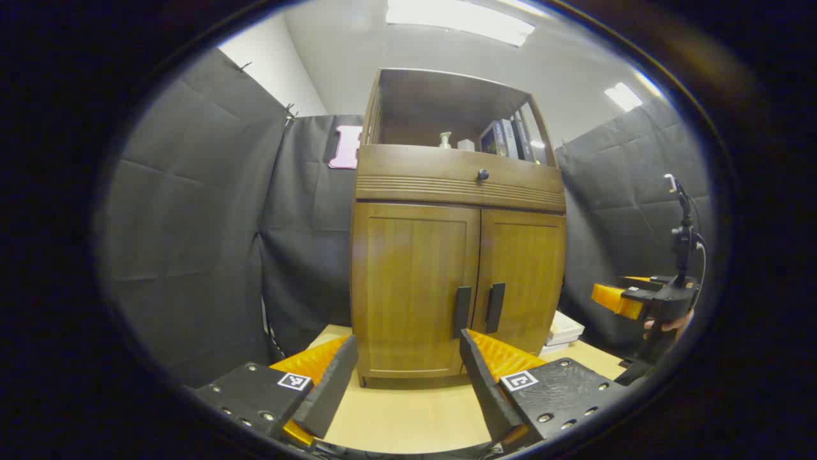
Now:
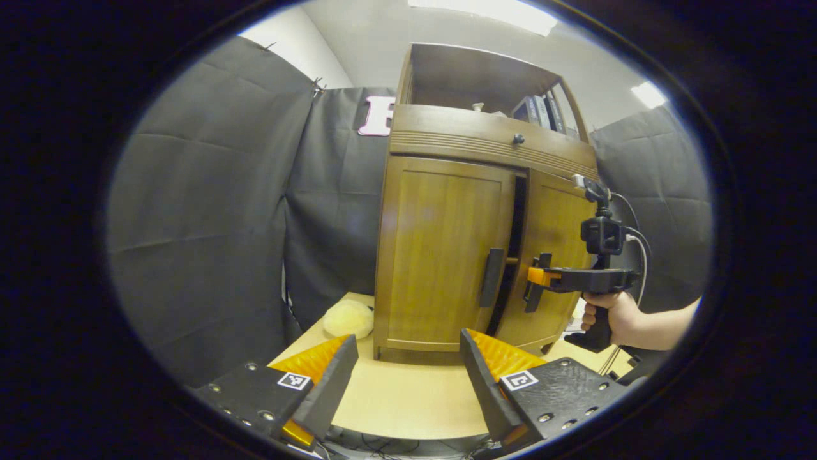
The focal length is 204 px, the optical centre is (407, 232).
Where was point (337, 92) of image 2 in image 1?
[308, 120]
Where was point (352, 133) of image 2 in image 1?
[322, 166]
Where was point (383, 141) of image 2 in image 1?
[352, 177]
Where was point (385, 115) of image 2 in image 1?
[355, 147]
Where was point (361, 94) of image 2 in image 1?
[332, 123]
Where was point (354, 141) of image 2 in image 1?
[325, 175]
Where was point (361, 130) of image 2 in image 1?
[331, 163]
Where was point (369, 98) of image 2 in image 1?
[339, 128]
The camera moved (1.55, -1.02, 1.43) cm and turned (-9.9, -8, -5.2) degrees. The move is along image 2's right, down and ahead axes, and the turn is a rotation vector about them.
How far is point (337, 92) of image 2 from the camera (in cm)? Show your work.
Same point in image 1: (308, 120)
Lens distortion: too large to triangulate
Depth: about 115.3 cm
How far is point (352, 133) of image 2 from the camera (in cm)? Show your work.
Same point in image 1: (322, 166)
Lens distortion: too large to triangulate
Depth: about 117.4 cm
